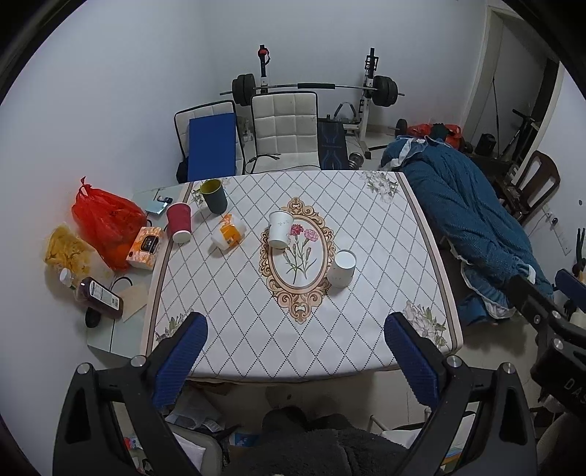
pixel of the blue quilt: (473,227)
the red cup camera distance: 25 inches
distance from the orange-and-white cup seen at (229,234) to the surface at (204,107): 41 inches
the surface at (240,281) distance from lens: 24 inches
